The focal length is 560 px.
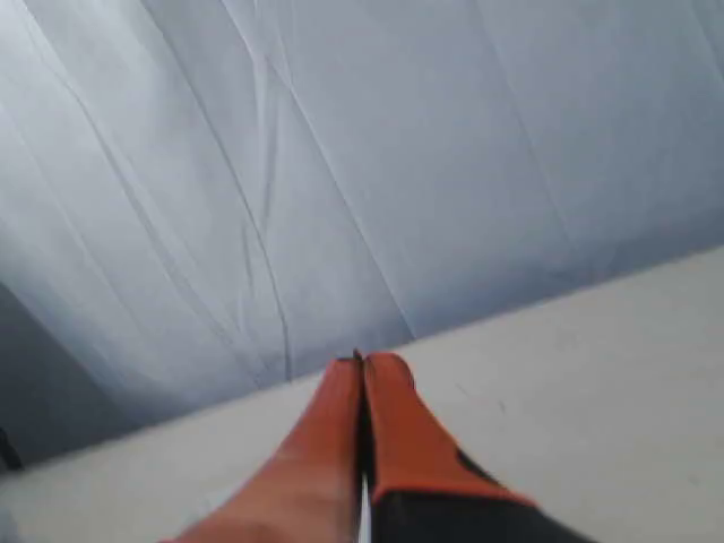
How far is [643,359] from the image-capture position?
18.44 inches

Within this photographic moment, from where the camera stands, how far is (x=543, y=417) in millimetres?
456

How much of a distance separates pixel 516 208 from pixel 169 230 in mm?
457

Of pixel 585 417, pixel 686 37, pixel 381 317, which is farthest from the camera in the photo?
pixel 381 317

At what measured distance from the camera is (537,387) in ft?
1.620

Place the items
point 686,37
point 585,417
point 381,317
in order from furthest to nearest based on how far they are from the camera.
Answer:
point 381,317 → point 686,37 → point 585,417

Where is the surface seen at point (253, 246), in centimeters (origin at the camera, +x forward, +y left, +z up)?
(74.9, 14.3, 0.4)

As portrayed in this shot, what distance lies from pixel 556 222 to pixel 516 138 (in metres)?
0.114

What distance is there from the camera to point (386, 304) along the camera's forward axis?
75.4 centimetres

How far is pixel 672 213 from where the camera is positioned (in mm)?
649

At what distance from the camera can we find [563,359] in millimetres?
514

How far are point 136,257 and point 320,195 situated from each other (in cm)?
28.5

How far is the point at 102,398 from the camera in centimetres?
89.2

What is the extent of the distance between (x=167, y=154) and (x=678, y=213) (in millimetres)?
620

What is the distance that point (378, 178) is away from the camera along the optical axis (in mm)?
688

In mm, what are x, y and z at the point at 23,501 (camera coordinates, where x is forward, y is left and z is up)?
(730, 439, -329)

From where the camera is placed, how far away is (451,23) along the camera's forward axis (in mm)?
611

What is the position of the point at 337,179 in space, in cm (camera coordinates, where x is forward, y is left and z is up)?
(69.6, 2.9, 8.7)

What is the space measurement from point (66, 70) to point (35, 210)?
208 millimetres

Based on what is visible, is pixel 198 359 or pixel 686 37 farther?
pixel 198 359

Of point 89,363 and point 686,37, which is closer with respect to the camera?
point 686,37

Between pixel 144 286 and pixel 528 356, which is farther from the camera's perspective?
pixel 144 286

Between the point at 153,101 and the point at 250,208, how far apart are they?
17.4cm
